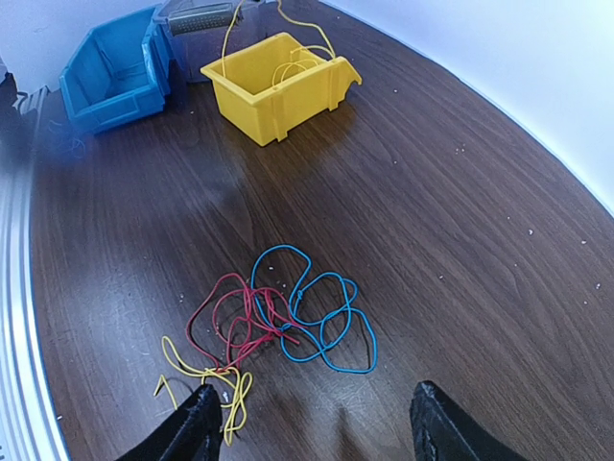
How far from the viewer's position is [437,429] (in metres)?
0.072

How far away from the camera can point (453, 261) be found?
0.301m

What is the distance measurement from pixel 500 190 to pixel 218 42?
43.0 centimetres

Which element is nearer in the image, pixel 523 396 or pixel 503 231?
pixel 523 396

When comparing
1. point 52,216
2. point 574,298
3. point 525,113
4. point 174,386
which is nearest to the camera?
point 174,386

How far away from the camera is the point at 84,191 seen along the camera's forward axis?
0.364 metres

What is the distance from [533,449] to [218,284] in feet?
1.103

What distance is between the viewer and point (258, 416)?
0.758ft

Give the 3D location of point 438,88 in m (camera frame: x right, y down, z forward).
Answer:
(0.202, -0.222, 0.459)

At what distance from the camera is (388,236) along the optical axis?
31.8cm

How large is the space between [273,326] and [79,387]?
209mm

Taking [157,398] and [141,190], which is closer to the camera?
[157,398]

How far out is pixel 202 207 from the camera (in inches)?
13.47

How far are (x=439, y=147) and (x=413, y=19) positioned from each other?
32.6cm

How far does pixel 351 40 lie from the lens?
0.547m

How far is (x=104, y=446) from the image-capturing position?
20.7cm

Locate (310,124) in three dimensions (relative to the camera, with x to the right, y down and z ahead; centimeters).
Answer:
(-0.2, -13.5, 40.9)

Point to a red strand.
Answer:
(239, 317)
